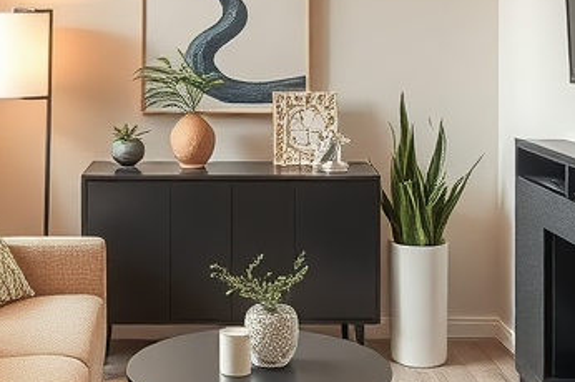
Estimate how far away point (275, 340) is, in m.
3.12
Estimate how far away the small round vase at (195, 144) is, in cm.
477.0
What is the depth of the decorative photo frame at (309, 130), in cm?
494.9
